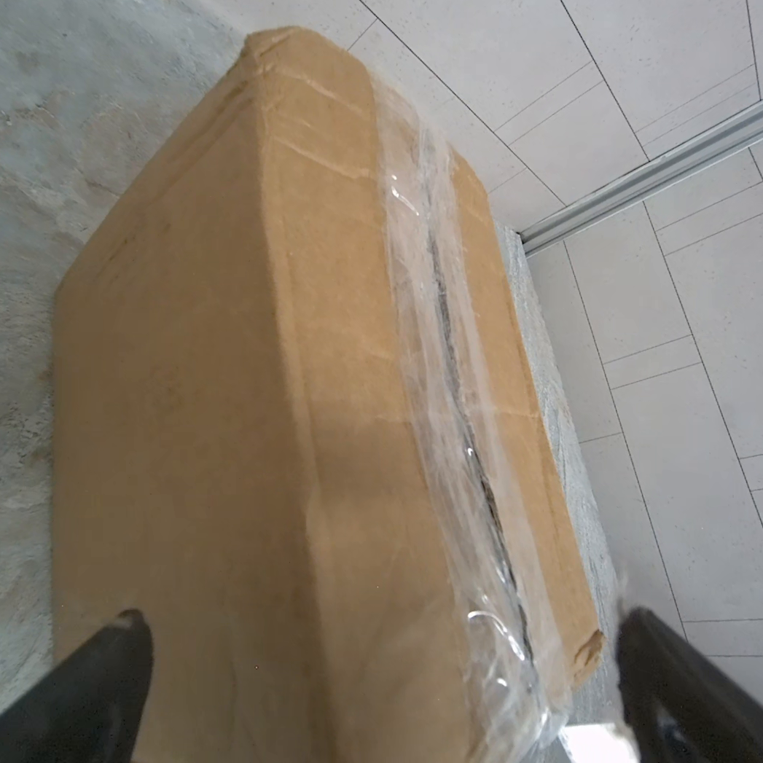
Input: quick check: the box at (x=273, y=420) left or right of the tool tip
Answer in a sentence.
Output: Measured against the claw, the box at (x=273, y=420) lies left.
